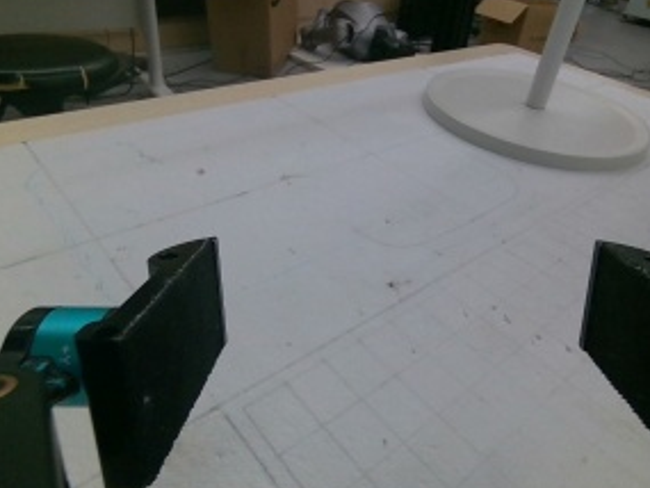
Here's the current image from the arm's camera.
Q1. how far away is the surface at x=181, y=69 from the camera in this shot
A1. 2.388 metres

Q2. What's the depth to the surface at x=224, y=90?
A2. 0.458 metres

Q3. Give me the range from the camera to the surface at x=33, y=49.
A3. 1.105 metres

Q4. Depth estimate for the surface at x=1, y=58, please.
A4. 1.041 metres

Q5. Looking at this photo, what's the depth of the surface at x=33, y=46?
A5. 1.114 metres

